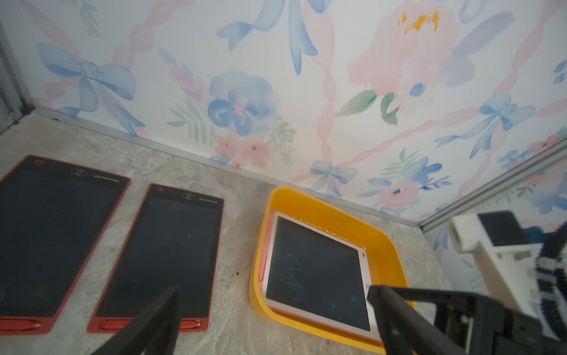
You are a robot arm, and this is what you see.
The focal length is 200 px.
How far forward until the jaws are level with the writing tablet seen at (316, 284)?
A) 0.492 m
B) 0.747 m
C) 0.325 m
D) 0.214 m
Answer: D)
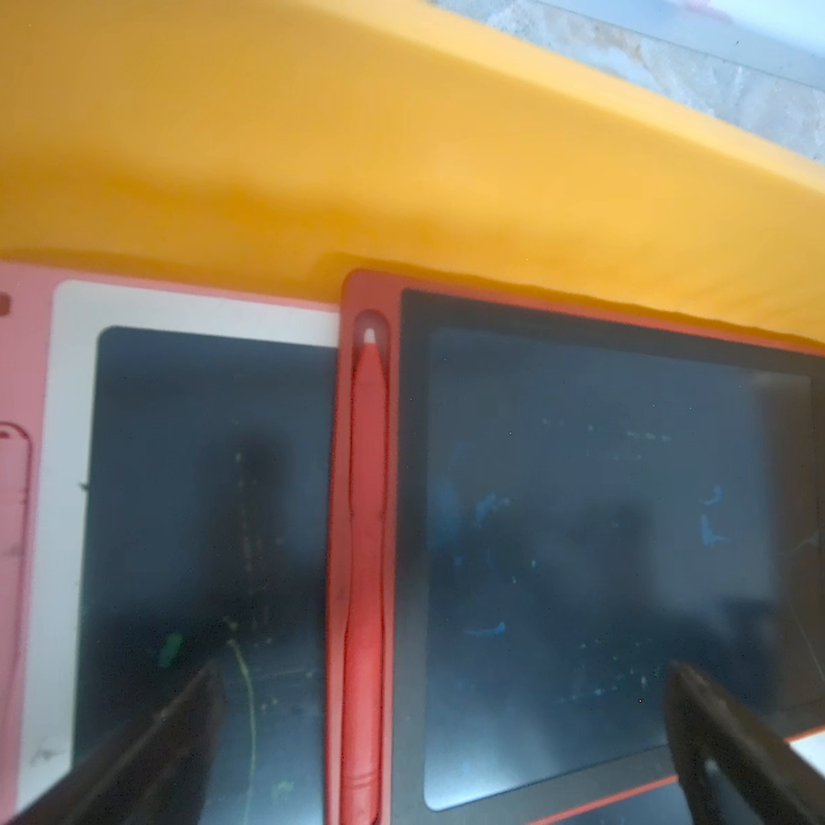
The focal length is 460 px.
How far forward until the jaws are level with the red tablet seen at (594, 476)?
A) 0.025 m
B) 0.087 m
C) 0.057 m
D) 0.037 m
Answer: C)
